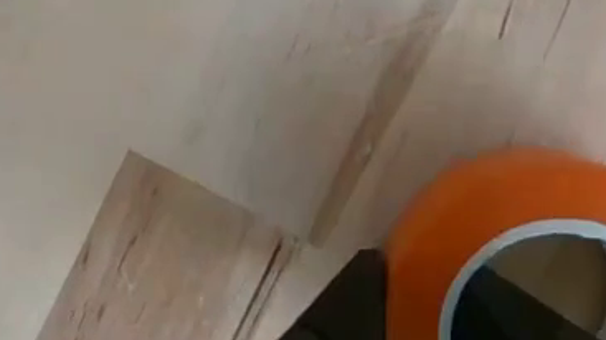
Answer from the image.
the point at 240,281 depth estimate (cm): 11.6
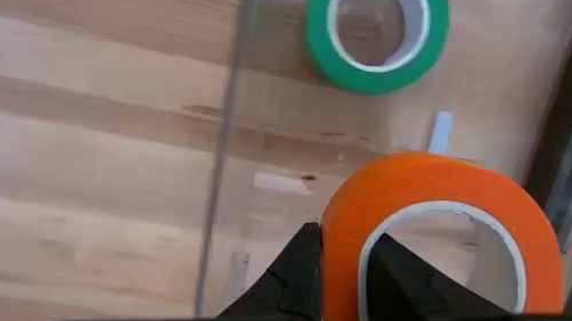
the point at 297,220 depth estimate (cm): 20.3
